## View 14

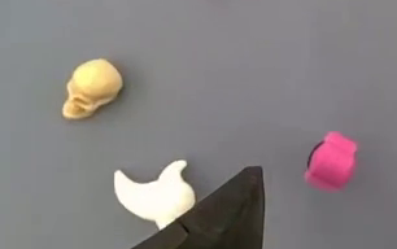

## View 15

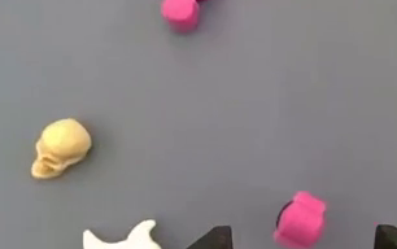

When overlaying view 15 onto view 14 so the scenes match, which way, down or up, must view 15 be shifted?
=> up
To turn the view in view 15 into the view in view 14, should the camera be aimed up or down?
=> down
